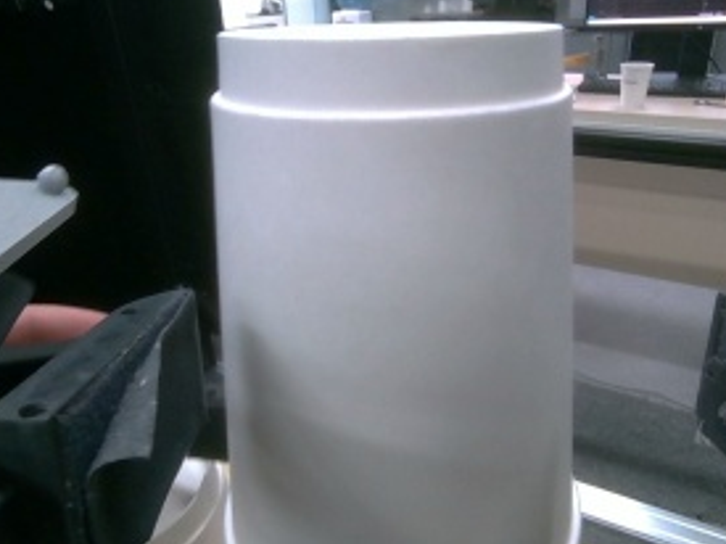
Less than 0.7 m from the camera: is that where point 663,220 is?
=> no
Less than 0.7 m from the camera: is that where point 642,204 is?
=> no
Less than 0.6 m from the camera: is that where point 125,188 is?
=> no
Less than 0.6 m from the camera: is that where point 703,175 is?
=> no
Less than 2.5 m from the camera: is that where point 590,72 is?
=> yes
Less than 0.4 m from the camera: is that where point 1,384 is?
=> yes
